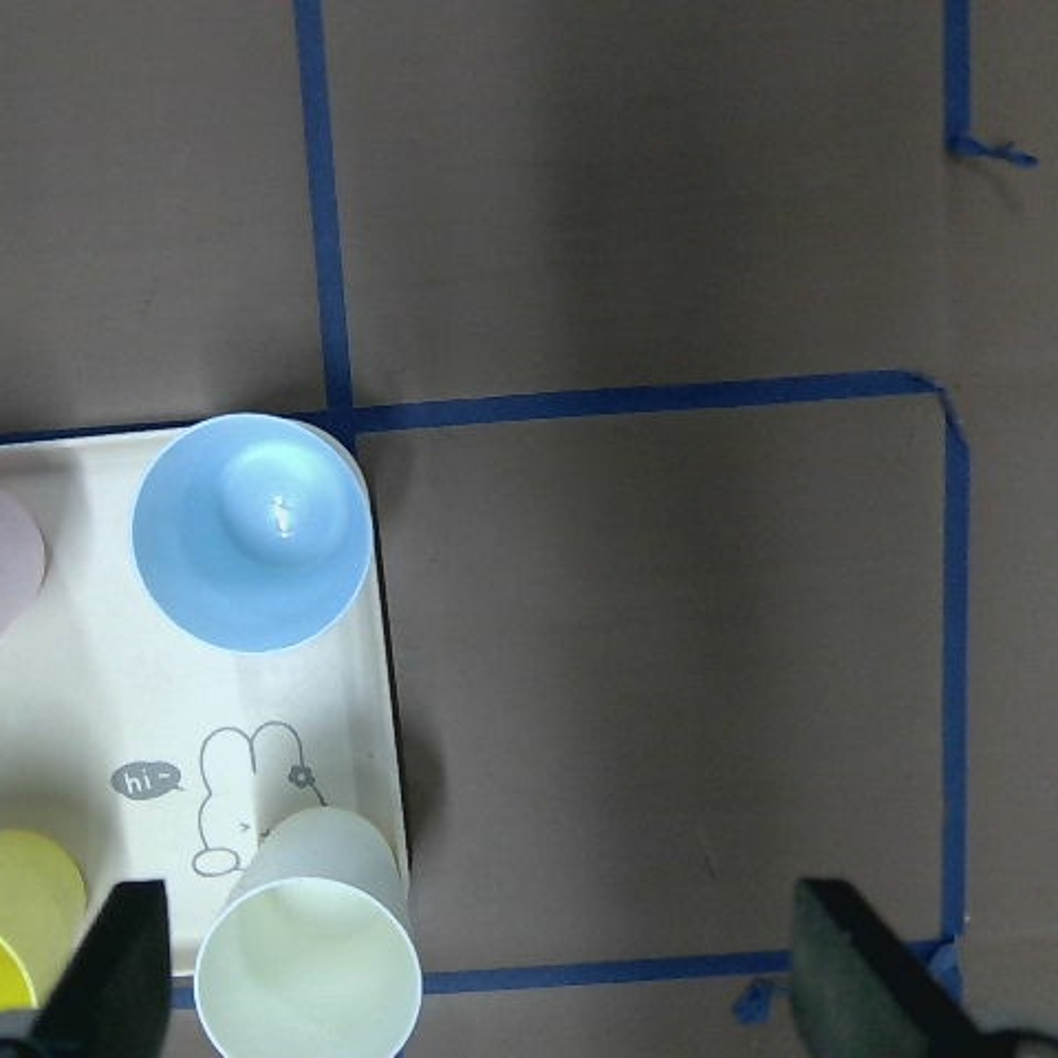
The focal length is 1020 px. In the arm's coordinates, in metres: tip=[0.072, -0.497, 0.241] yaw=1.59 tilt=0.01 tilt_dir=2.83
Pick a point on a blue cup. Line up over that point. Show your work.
Blue cup: pixel (252, 523)
Where the gripper would land: (444, 612)
Error right in the image ~ -0.075 m
Error up in the image ~ 0.038 m
Image right, in the arm's axes = (cos(yaw), sin(yaw)) = (cos(1.59), sin(1.59)) = (-0.019, 1.000)
Image up, in the arm's axes = (-sin(yaw), cos(yaw)) = (-1.000, -0.019)
Move = error right * image right + error up * image up = -0.075 * (-0.019, 1.000) + 0.038 * (-1.000, -0.019) = (-0.037, -0.076) m
Goal = tip + move = (0.072, -0.497) + (-0.037, -0.076) = (0.035, -0.573) m
Distance to move = sqrt((-0.037)**2 + (-0.076)**2) = 0.085 m
Lined up already (within 0.02 m)? 0.085 >= 0.02, so no
